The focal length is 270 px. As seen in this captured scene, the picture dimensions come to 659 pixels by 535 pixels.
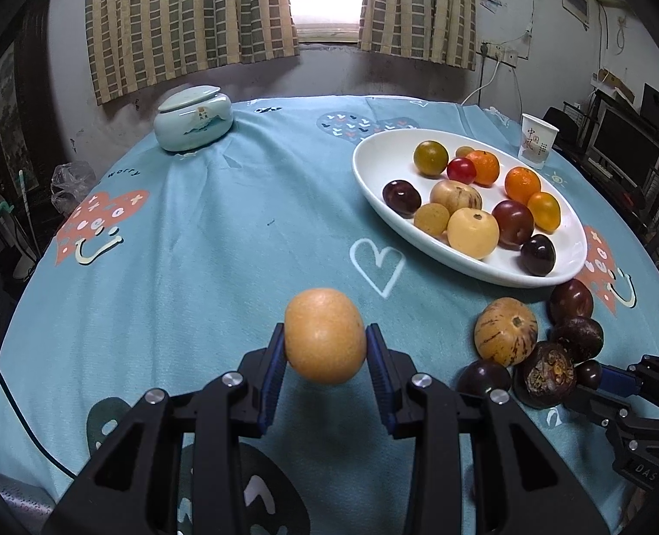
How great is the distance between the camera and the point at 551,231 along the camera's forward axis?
0.201 meters

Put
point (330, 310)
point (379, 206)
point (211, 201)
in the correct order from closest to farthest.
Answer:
point (330, 310)
point (379, 206)
point (211, 201)

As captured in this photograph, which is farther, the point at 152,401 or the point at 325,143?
the point at 325,143

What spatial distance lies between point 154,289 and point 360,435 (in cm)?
16.8

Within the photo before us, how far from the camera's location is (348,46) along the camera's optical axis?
73.0 centimetres

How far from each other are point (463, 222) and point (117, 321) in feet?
0.835

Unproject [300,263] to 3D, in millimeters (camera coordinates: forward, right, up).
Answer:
(188, -21, 3)

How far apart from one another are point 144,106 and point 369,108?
39.29 inches

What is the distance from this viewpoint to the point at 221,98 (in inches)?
13.01

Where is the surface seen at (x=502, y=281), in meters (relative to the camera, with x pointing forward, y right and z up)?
(0.145, 0.112, -0.010)

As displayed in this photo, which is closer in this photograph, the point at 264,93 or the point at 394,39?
the point at 394,39

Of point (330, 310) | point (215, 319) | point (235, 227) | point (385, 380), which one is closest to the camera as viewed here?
point (385, 380)

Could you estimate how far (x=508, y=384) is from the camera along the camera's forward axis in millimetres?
108

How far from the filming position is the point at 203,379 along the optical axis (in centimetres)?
12.7

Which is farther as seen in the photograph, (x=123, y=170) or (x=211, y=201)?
(x=123, y=170)

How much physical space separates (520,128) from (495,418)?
69.8 centimetres

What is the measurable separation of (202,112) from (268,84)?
699 mm

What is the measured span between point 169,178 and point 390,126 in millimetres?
337

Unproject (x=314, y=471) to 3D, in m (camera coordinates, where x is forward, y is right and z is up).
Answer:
(0.100, -0.007, -0.098)

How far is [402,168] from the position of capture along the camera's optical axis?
26.8cm

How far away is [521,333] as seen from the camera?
115mm

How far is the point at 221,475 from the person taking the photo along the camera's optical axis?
42 millimetres

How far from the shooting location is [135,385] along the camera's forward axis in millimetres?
117
